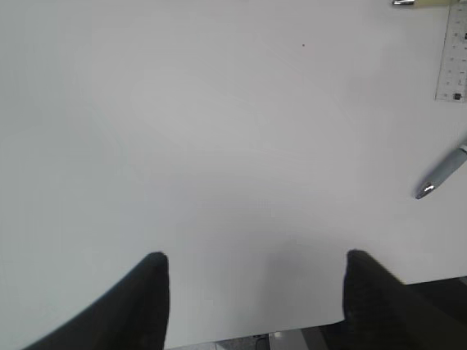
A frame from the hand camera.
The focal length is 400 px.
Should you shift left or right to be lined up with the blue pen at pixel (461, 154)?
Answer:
For the blue pen at pixel (461, 154), it's right.
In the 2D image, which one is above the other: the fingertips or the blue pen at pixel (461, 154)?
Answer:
The blue pen at pixel (461, 154) appears above the fingertips in the 2D image.
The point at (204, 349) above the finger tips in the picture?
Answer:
No.
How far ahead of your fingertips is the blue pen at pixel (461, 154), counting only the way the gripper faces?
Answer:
Around 9.0 in forward.
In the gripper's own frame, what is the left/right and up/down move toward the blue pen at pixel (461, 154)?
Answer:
The gripper should go 6.9 in right and 1.4 in down.
